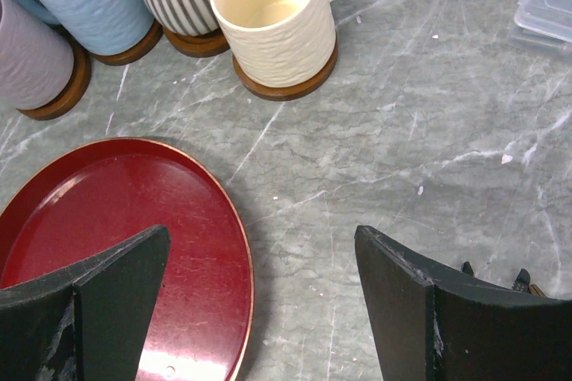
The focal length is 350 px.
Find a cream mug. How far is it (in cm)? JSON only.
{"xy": [278, 31], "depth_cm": 26.7}
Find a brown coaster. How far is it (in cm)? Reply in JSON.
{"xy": [299, 91], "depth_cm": 33.6}
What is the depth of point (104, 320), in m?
0.095
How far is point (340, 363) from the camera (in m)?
0.281
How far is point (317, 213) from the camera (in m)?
0.315
